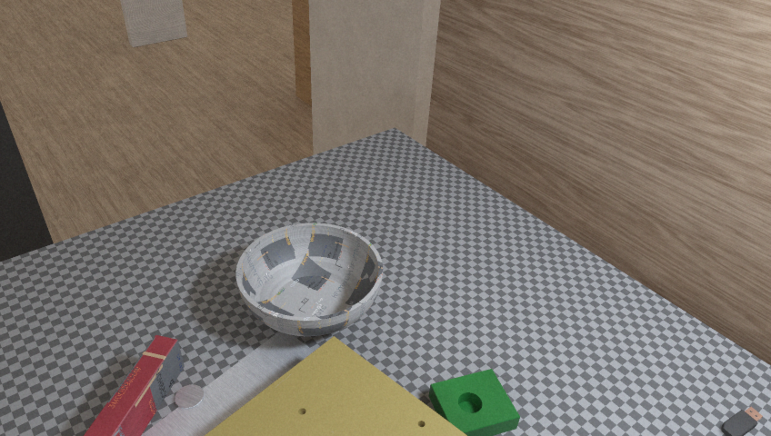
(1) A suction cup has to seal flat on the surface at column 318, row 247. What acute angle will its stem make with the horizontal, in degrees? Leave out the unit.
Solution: 30
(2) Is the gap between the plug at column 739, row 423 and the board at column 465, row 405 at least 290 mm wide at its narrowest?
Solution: no
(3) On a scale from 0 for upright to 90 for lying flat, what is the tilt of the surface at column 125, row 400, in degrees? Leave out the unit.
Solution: 90
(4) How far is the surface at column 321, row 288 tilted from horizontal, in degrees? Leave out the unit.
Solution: 0
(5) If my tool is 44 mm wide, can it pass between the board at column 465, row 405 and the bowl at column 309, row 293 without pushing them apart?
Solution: yes
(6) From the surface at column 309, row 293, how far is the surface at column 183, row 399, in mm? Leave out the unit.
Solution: 167
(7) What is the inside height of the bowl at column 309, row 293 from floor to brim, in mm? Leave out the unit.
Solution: 49
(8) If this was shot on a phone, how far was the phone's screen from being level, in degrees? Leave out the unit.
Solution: 53
